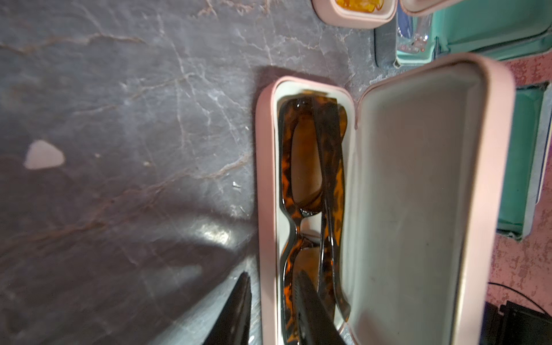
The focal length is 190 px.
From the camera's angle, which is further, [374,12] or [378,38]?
[378,38]

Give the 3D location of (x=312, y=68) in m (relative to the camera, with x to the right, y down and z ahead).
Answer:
(0.024, -0.060, 0.121)

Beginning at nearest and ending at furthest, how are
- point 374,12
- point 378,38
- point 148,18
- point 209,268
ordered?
point 148,18, point 209,268, point 374,12, point 378,38

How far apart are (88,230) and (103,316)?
33 millimetres

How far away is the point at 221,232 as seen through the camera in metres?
0.099

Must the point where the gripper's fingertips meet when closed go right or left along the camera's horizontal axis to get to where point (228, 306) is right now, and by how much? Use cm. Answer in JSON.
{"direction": "left", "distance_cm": 1.7}

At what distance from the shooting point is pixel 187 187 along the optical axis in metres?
0.088

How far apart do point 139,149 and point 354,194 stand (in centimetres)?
11.5

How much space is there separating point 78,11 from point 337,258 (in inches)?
5.92

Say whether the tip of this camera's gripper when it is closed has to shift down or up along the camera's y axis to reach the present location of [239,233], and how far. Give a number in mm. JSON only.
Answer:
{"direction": "up", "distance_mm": 19}

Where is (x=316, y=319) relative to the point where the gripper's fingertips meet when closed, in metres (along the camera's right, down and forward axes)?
(0.014, -0.004, -0.030)

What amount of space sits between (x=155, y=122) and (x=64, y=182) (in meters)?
0.034

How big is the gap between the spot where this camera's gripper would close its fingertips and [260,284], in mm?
27

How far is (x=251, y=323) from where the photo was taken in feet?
0.382

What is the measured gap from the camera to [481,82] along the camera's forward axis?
66 mm

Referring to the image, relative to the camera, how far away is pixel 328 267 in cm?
11.5

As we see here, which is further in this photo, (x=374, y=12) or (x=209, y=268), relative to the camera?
(x=374, y=12)

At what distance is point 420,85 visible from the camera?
0.276 feet

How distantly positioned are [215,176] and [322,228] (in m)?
0.065

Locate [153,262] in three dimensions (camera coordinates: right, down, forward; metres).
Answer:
(-0.051, 0.037, 0.083)

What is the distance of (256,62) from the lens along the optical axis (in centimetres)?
10.0

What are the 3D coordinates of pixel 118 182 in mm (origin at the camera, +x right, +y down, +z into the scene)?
(-59, 4, 73)

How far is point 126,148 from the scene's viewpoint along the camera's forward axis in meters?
0.074

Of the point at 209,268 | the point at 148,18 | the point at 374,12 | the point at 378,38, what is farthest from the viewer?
the point at 378,38

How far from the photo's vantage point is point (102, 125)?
6.9cm

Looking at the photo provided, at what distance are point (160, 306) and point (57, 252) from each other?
44mm
